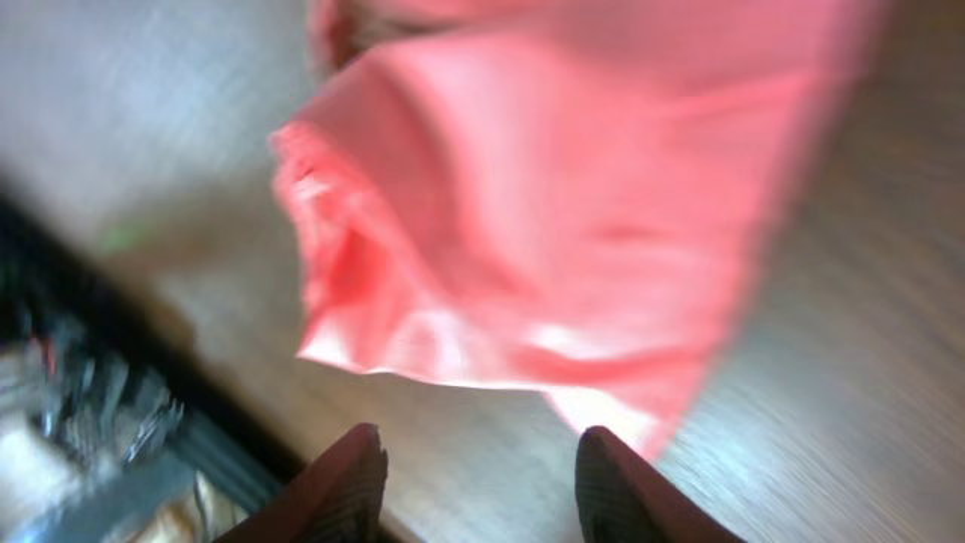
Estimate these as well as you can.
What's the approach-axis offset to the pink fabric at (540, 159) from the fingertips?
~13.9 centimetres
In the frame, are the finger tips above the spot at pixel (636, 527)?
Yes
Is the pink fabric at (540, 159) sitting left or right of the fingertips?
Right
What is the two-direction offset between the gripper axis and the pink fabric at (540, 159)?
2.6 centimetres right, 2.7 centimetres up
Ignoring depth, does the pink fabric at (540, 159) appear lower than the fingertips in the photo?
No
